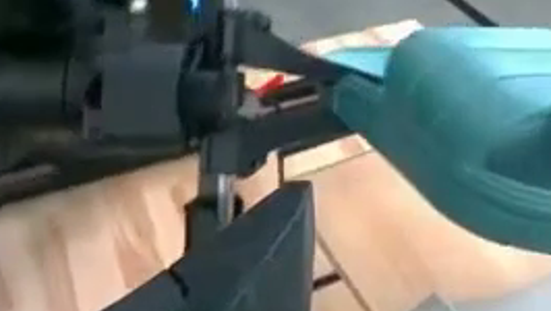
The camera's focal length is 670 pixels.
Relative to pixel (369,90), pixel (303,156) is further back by 0.295 m.
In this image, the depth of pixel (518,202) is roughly 0.237 m.
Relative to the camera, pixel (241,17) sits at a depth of 0.342 m.
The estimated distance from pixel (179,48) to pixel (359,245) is 0.272 m.
